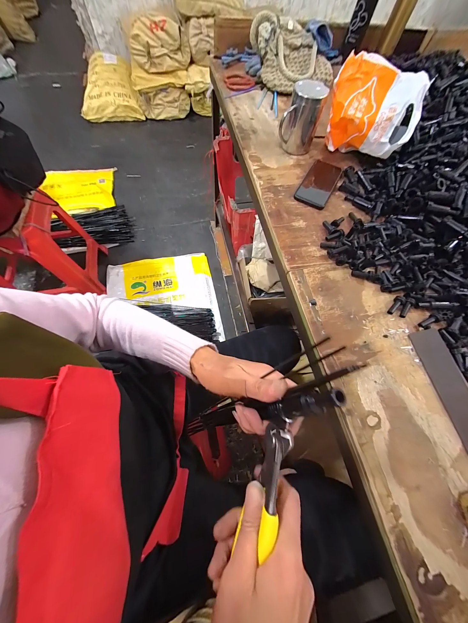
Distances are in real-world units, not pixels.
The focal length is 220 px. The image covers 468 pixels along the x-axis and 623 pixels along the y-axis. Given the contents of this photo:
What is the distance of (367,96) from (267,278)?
58.4 centimetres

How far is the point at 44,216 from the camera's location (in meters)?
0.871

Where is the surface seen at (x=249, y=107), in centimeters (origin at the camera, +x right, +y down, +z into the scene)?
(4.5, -59.9, 63.8)

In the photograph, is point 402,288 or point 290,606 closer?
point 290,606

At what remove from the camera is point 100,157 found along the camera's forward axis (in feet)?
4.986

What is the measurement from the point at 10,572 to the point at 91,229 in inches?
56.42

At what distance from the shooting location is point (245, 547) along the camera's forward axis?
165 millimetres

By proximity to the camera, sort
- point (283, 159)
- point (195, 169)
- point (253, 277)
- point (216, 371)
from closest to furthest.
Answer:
point (216, 371) < point (283, 159) < point (253, 277) < point (195, 169)

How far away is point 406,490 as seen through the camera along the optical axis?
294mm

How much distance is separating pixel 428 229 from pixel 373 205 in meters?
0.120

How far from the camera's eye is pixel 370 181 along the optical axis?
0.524 m

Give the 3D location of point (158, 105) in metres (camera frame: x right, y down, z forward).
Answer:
(-0.582, -1.588, 1.671)

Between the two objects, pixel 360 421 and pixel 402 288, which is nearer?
pixel 360 421

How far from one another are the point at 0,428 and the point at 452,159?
2.857 feet

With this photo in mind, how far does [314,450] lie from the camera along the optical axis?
0.862 metres

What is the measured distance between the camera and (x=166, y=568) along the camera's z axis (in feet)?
1.030

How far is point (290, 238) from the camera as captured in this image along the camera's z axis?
0.456 meters

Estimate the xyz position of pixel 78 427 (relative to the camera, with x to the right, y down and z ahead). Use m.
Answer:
(-0.139, 0.104, 0.194)

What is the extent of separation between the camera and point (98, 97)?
1.573 metres

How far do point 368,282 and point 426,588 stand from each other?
417 millimetres

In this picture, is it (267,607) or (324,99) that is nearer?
(267,607)

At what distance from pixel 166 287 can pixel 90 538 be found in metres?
1.101

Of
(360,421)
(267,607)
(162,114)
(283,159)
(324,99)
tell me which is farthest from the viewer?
(162,114)
